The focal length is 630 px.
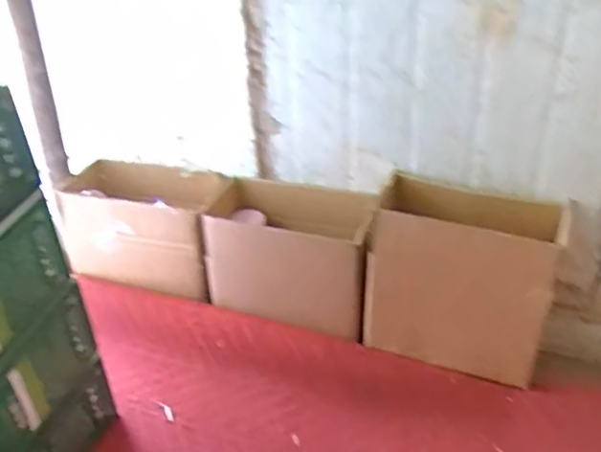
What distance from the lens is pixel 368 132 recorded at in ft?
3.454

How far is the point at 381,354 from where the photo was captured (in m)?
1.026

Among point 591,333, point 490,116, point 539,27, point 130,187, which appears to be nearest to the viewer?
point 539,27

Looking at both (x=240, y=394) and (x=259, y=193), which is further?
(x=259, y=193)

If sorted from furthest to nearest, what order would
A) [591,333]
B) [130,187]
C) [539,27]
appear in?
[130,187], [591,333], [539,27]

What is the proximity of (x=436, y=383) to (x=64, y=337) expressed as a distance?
558 millimetres

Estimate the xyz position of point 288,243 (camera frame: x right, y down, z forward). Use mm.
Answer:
(-19, 28, 991)

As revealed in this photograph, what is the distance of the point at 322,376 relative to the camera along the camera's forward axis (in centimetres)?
101.9

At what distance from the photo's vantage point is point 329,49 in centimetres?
96.1

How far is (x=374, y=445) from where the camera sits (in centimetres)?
93.9

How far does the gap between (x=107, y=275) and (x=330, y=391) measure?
18.84 inches

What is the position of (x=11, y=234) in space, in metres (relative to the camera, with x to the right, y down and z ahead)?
(-0.334, 0.009, 0.728)

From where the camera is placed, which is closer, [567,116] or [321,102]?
[567,116]

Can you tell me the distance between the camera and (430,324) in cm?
98.9

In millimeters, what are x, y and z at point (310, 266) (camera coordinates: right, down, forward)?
(16, 65, 1001)

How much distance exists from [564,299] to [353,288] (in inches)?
13.79

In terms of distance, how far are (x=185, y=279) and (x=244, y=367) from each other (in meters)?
0.224

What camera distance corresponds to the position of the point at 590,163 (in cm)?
90.9

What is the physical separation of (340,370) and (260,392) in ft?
0.436

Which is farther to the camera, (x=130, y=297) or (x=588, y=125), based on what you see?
(x=130, y=297)

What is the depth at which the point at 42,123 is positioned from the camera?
44.09 inches

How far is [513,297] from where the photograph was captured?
0.899m

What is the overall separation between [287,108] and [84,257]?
459mm
